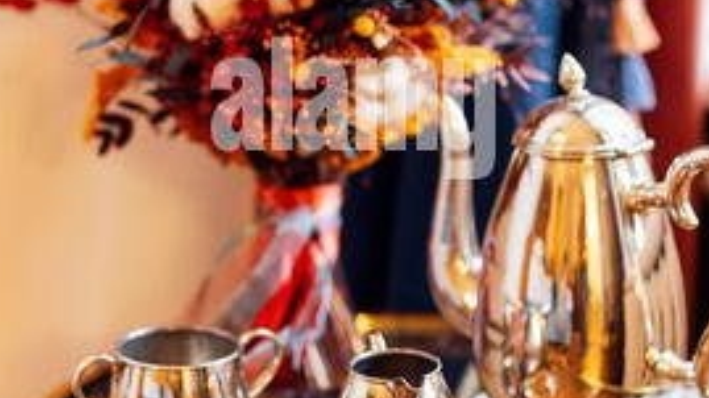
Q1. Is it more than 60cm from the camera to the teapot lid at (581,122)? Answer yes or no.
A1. Yes.

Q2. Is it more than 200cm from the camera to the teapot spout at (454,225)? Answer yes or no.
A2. No.

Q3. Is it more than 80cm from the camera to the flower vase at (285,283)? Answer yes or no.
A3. Yes.

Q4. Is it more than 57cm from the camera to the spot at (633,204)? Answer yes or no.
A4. Yes.

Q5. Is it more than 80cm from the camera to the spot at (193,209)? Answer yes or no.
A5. Yes.

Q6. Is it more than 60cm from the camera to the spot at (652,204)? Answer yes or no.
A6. Yes.

